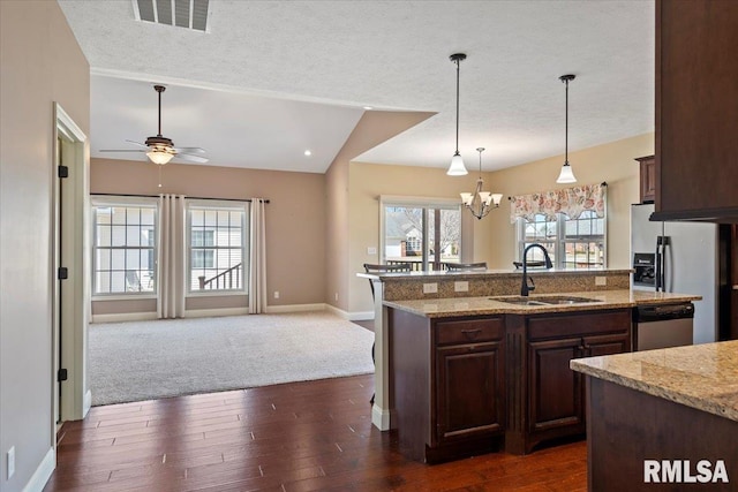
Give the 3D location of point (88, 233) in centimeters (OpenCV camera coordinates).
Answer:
(-224, -10, 351)

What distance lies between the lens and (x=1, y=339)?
73.9 inches

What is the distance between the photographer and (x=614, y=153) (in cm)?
589

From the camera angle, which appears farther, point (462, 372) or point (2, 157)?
point (462, 372)

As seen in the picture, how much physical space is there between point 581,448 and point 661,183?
7.46ft

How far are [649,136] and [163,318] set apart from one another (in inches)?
309

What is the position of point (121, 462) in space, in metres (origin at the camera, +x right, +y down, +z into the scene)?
(-1.49, 1.31, 2.65)

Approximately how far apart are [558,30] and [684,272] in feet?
9.85

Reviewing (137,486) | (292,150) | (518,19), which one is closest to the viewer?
(137,486)

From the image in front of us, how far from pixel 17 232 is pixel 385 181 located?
19.8ft

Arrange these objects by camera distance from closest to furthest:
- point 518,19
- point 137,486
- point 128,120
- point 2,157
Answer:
point 2,157 < point 137,486 < point 518,19 < point 128,120

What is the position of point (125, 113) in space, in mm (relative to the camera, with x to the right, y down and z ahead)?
(-3502, -1904, 6316)

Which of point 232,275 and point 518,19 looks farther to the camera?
point 232,275

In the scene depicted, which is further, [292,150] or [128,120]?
[292,150]

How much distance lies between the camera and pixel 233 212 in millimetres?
8367

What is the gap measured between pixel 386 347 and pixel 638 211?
12.0 feet

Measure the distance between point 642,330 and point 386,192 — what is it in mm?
5169

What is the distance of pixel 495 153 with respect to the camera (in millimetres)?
6793

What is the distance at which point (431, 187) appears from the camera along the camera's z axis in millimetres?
7938

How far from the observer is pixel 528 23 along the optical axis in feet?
9.46

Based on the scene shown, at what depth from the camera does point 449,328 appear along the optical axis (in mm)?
2588

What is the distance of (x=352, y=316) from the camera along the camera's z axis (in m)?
7.45

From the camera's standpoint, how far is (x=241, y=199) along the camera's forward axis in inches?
324
